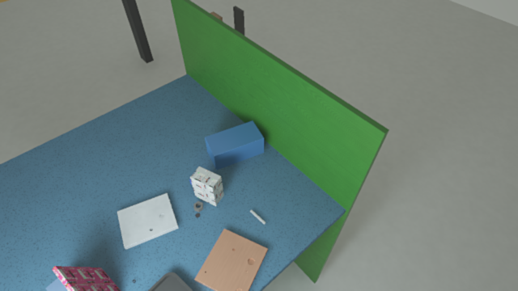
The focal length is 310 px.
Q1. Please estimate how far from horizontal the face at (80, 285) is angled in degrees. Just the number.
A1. 69

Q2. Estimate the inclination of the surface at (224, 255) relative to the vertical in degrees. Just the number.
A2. 90

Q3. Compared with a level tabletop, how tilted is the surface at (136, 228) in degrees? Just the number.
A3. 0

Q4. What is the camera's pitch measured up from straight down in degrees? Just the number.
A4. 40

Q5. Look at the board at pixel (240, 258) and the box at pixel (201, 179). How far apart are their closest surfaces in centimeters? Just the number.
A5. 10.2

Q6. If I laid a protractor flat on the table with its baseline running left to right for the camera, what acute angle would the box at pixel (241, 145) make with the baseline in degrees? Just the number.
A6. 26

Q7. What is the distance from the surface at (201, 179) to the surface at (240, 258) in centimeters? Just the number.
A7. 29.4

